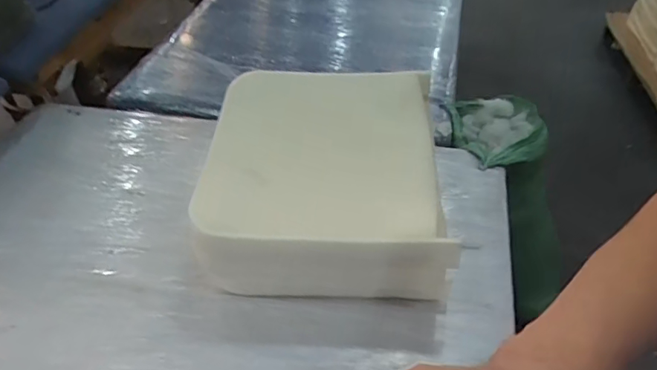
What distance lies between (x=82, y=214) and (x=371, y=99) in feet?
2.144

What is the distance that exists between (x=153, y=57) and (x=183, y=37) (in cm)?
48.7

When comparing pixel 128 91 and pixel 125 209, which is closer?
pixel 125 209

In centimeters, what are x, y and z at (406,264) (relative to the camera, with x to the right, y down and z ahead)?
(12.0, 12.2, 77.8)

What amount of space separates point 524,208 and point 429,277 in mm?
632

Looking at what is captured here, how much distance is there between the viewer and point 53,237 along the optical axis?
39.46 inches

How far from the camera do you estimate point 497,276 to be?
0.915m

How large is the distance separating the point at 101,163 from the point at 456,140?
826mm

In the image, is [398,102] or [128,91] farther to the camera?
[128,91]

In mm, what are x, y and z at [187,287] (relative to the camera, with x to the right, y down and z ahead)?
(-251, 184, 902)

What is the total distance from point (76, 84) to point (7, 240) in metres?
0.612

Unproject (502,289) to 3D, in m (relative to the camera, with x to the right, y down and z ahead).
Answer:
(0.309, 0.185, 0.895)

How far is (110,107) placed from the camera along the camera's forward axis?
1382 mm

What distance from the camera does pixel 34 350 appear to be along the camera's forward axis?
80.9 cm

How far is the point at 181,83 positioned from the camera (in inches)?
54.21

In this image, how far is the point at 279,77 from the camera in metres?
1.074

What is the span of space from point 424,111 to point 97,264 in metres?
0.758

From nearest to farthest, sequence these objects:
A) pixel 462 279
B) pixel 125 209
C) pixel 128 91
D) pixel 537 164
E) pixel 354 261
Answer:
1. pixel 354 261
2. pixel 462 279
3. pixel 125 209
4. pixel 537 164
5. pixel 128 91

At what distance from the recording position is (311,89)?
1.094m

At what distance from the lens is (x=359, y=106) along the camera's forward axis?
1105 millimetres

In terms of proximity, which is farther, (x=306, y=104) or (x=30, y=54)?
(x=30, y=54)

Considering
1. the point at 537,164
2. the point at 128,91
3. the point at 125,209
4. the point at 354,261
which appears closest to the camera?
the point at 354,261

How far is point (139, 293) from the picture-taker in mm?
900
